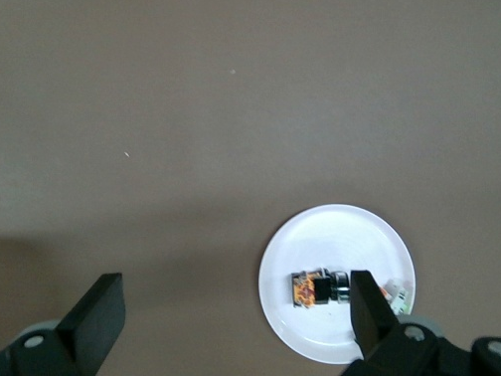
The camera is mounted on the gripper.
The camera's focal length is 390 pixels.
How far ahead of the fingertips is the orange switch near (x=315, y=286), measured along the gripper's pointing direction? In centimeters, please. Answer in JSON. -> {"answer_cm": 25.9}
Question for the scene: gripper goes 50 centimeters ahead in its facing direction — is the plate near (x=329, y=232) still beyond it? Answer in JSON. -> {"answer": false}
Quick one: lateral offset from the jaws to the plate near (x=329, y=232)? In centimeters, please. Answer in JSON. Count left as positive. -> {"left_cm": -9.7}
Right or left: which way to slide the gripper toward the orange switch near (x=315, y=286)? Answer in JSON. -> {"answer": "right"}
